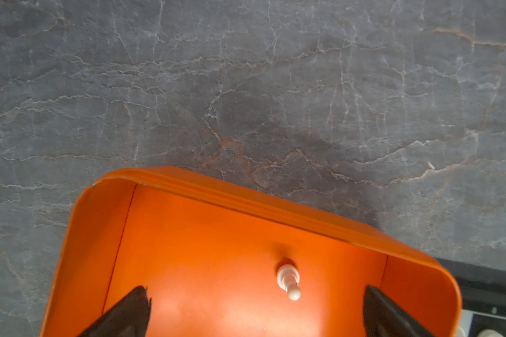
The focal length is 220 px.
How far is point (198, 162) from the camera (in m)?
0.15
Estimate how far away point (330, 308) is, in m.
0.16
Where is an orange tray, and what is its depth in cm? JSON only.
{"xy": [167, 229], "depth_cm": 14.9}
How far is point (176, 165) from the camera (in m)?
0.15
